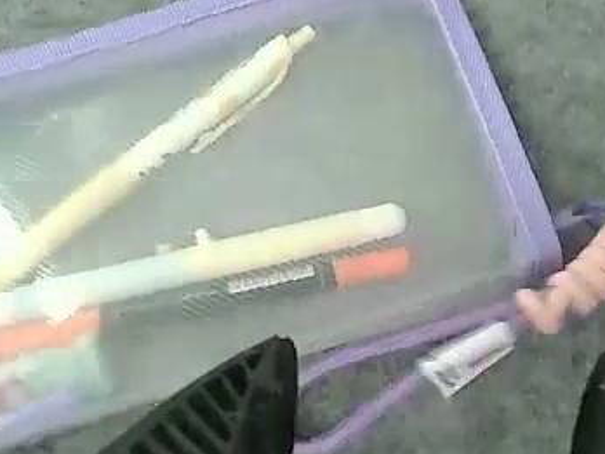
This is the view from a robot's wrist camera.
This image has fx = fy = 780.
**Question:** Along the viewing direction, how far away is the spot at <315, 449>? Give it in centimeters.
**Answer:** 25.2cm

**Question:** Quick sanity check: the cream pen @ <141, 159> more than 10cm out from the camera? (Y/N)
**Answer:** Y

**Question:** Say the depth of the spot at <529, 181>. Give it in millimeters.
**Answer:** 265mm

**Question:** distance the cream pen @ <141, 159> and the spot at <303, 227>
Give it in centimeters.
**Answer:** 6.0cm

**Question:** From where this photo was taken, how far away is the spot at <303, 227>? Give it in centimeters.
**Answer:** 26.7cm

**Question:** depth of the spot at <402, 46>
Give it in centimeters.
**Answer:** 28.1cm

